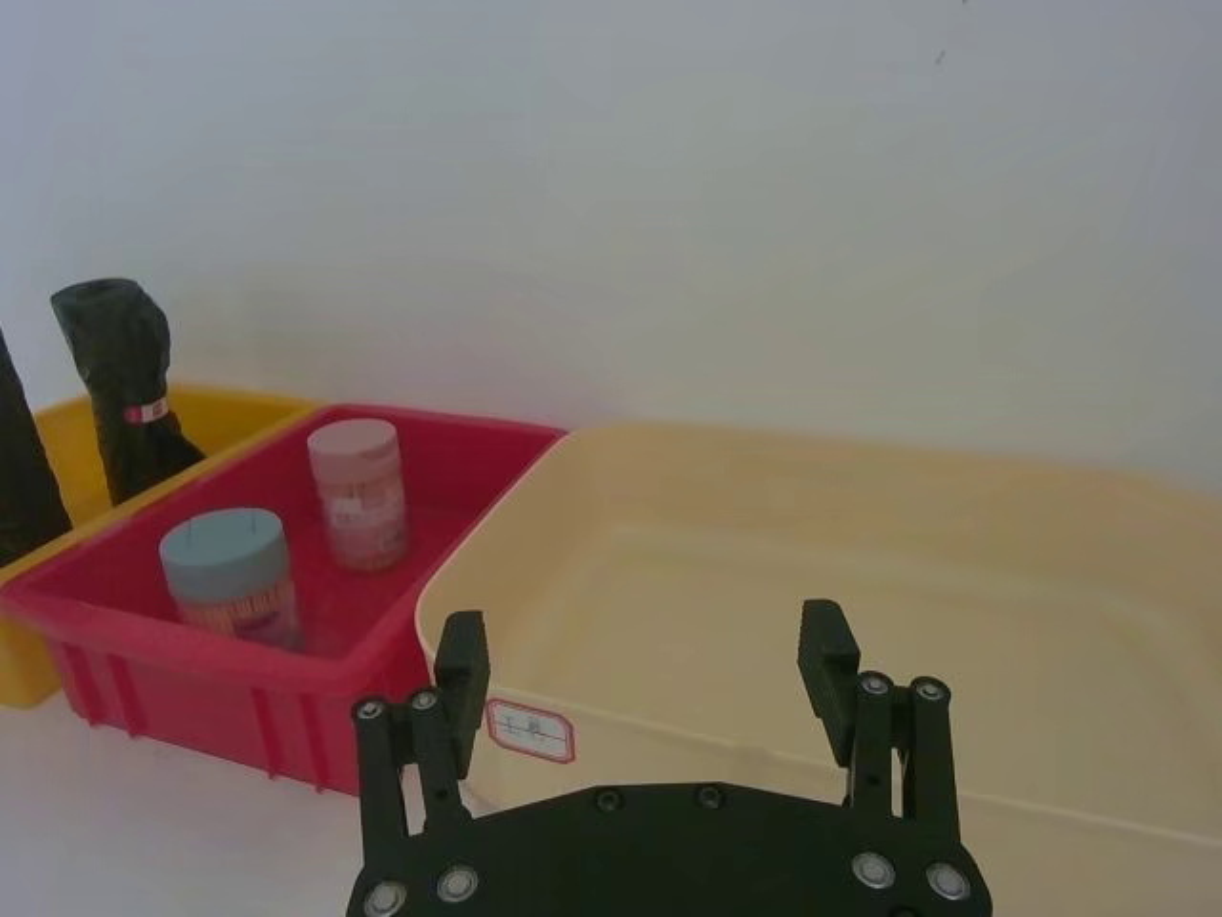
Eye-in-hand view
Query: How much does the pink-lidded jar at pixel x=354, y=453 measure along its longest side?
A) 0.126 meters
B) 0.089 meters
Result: B) 0.089 meters
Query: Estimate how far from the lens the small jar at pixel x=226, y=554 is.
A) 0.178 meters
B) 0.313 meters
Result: B) 0.313 meters
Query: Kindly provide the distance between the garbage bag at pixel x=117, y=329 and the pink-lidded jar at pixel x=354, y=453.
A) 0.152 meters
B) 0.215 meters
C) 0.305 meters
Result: A) 0.152 meters
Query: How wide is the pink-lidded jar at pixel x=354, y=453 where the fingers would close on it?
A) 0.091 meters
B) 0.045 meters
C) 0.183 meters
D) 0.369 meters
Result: B) 0.045 meters
